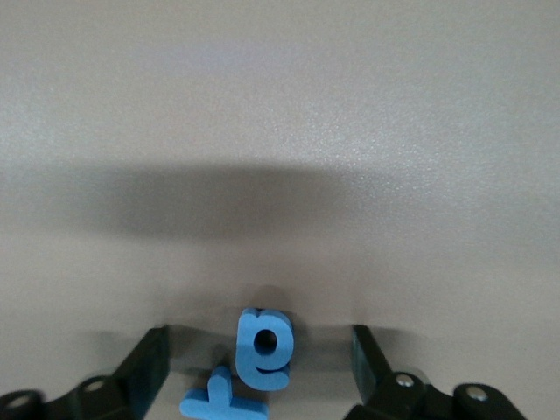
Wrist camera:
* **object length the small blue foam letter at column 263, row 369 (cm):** 3.4
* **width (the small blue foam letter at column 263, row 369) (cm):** 2.3
